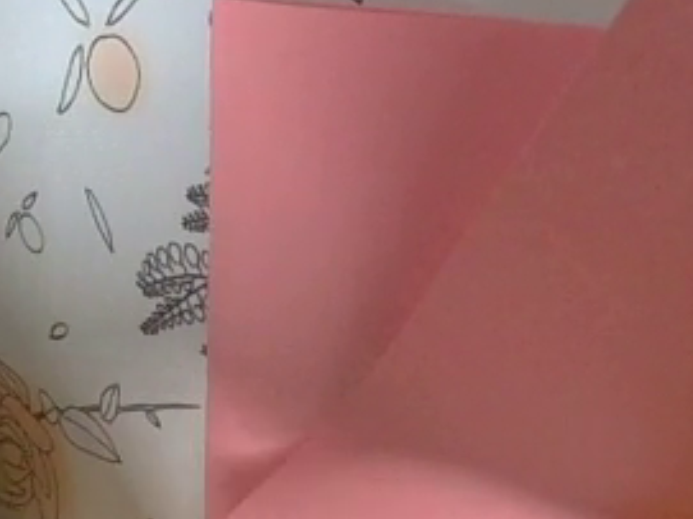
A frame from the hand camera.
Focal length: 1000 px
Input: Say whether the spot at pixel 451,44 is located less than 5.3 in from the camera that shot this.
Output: Yes
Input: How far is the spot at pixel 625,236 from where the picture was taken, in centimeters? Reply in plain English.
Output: Seen from the camera, the spot at pixel 625,236 lies at a depth of 8.1 cm.
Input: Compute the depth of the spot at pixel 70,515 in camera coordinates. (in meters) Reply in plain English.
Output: In camera coordinates, the spot at pixel 70,515 has a depth of 0.143 m.
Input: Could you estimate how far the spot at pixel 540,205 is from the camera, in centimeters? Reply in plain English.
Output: Measured from the camera, the spot at pixel 540,205 is 8.5 cm away.
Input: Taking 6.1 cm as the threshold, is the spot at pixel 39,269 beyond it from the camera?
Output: Yes
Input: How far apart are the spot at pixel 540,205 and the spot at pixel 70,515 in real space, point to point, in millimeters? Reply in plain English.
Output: The estimated distance from the spot at pixel 70,515 to the spot at pixel 540,205 is 90 mm.
